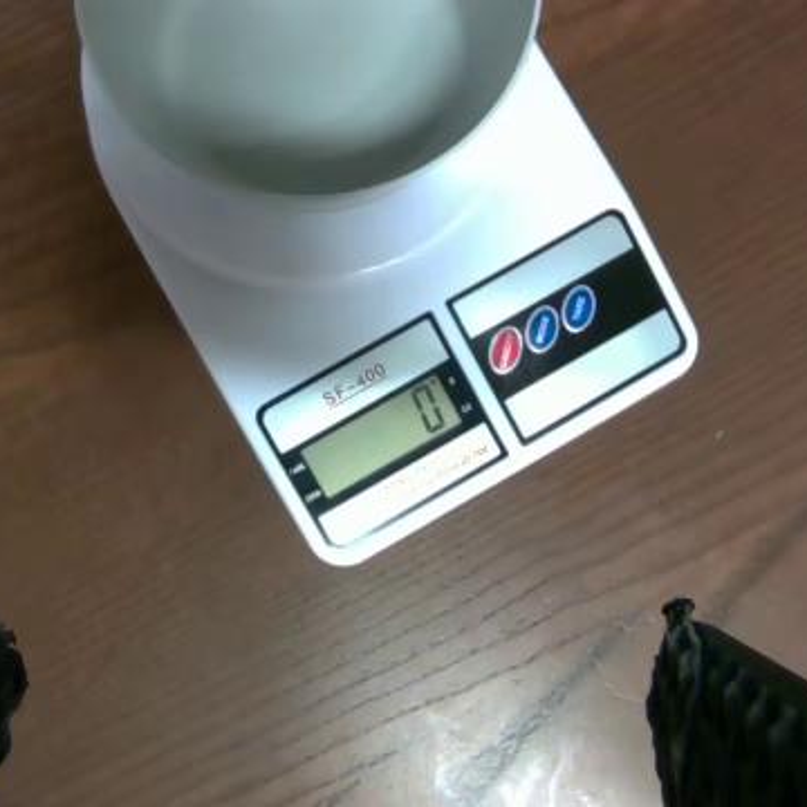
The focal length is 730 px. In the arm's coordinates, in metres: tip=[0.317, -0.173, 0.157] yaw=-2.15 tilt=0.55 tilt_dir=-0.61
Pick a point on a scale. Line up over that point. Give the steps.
Scale: at (433, 321)
Where the gripper would land: (329, 548)
Offset right in the image: about 0.033 m
Offset up in the image: about 0.075 m
Image right, in the arm's axes = (cos(yaw), sin(yaw)) = (cos(-2.15), sin(-2.15)) = (-0.547, -0.837)
Image up, in the arm's axes = (-sin(yaw), cos(yaw)) = (0.837, -0.547)
Move = offset right * image right + offset up * image up = 0.033 * (-0.547, -0.837) + 0.075 * (0.837, -0.547) = (0.045, -0.069) m
Target = tip + move = (0.317, -0.173) + (0.045, -0.069) = (0.362, -0.242) m
Length of the move = sqrt(0.045^2 + (-0.069)^2) = 0.082 m
Lined up before the move (within 0.02 m)? 0.082 >= 0.02, so no
